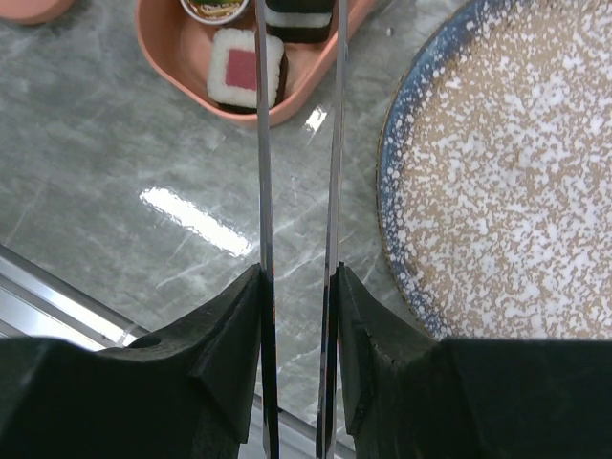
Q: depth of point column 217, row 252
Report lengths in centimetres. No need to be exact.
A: It's about 25 cm away.
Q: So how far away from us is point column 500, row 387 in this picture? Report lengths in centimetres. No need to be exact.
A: That's 3 cm.
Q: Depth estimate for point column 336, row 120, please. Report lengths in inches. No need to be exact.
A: It's 9 in away.
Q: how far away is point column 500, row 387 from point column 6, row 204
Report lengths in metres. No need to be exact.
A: Straight line: 0.32 m.
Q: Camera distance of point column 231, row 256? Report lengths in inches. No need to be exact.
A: Approximately 10 in.
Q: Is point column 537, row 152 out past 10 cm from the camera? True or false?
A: true
